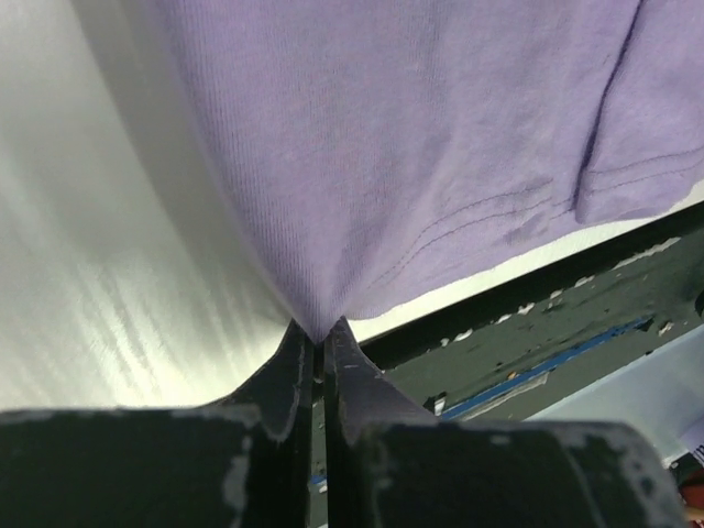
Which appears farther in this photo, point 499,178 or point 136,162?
point 499,178

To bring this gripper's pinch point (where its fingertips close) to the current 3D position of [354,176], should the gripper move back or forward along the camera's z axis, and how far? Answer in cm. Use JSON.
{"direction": "back", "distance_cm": 2.6}

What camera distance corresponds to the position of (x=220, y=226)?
0.381 ft

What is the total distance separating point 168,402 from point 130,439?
0.13 meters

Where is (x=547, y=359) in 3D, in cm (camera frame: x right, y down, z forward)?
(10.4, 5.1, 26.0)

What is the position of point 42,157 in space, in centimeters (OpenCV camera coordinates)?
(-5.9, -2.0, 8.8)

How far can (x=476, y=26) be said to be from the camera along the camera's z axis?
0.374 ft

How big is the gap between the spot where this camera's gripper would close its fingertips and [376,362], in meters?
0.05

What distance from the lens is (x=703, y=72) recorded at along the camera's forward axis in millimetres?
160

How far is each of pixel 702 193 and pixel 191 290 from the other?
0.772 ft

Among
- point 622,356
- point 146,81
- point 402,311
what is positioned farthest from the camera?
point 622,356

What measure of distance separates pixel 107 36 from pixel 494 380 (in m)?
0.23

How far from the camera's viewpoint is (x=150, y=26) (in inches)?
3.30

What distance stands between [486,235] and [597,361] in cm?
18.1

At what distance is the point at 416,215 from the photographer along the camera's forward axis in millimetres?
140

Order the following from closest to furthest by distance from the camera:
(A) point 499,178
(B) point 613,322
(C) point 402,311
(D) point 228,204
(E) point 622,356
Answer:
(D) point 228,204
(A) point 499,178
(C) point 402,311
(B) point 613,322
(E) point 622,356

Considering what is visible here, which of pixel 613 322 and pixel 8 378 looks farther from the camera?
pixel 613 322

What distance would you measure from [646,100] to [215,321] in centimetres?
15.0

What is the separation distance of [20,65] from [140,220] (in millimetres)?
38

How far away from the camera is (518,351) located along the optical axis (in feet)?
0.78

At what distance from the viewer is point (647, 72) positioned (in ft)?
0.49

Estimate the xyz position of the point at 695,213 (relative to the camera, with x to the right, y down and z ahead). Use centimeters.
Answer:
(16.9, -2.5, 24.3)

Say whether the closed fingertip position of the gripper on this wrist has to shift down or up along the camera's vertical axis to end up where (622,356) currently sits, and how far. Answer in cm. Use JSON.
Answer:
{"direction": "down", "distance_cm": 4.0}

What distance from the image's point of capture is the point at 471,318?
202 millimetres

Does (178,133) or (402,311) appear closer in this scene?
(178,133)

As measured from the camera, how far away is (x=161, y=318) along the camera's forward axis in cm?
12.5

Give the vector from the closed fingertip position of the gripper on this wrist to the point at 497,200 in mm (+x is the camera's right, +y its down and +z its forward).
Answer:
(56, -39, 6)
